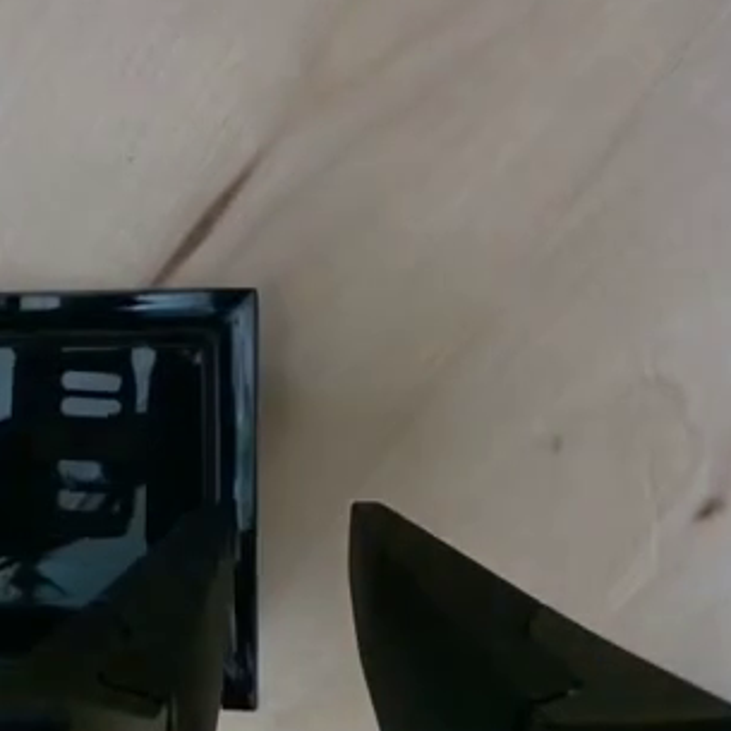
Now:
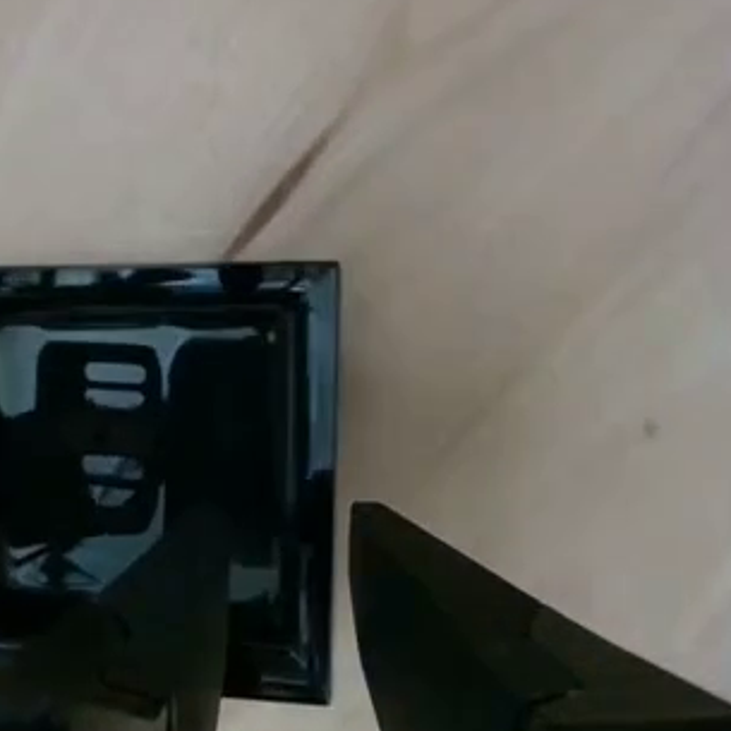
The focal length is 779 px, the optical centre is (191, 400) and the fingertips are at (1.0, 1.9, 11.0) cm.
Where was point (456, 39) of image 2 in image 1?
[372, 77]
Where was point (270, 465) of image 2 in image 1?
[198, 479]
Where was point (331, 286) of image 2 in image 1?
[250, 312]
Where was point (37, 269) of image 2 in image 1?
out of view
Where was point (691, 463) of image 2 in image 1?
[594, 476]
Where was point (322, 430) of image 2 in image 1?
[246, 445]
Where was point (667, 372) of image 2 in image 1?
[569, 391]
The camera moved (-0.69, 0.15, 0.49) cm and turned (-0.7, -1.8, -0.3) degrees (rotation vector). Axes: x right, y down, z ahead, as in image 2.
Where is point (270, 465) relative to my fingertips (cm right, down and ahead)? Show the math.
Match in image 1: (198, 479)
Lens distortion: small
Corrected for the turn = (198, 479) rotated by (0.7, 1.8, 0.3) degrees = (222, 470)
Parallax in x = 222 − 270 = -48 px
Pixels from centre = 222 − 191 = 31 px
Depth = (focal length × move right − pixels from centre × move ahead) ÷ parallax = (779 × (-0.69) − 31 × 0.49) ÷ (-48) = (-537.51 − 15.19) ÷ (-48) = -552.7 ÷ (-48) = 11.5 cm
Right of the camera = (x − centre x) × depth ÷ focal length = (270 − 191) × 11.5 ÷ 779 = 1.2 cm
Down from the camera = (y − centre y) × depth ÷ focal length = (465 − 400) × 11.5 ÷ 779 = 1.0 cm
Offset = (right, down, depth) − fingertips = (1.2, 1.0, 11.5) − (1.0, 1.9, 11.0) = (0.2, -0.9, 0.5) cm
Between the fingers? maybe
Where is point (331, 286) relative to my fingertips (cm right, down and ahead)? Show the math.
Match in image 1: (250, 312)
Lens distortion: small
Corrected for the turn = (250, 312) rotated by (0.7, 1.8, 0.3) degrees = (275, 302)
Parallax in x = 275 − 331 = -56 px
Pixels from centre = 275 − 191 = 84 px
Depth = (focal length × move right − pixels from centre × move ahead) ÷ parallax = (779 × (-0.69) − 84 × 0.49) ÷ (-56) = (-537.51 − 41.16) ÷ (-56) = -578.67 ÷ (-56) = 10.3 cm
Right of the camera = (x − centre x) × depth ÷ focal length = (331 − 191) × 10.3 ÷ 779 = 1.9 cm
Down from the camera = (y − centre y) × depth ÷ focal length = (286 − 400) × 10.3 ÷ 779 = -1.5 cm
Offset = (right, down, depth) − fingertips = (1.9, -1.5, 10.3) − (1.0, 1.9, 11.0) = (0.9, -3.4, -0.7) cm
Between the fingers? no
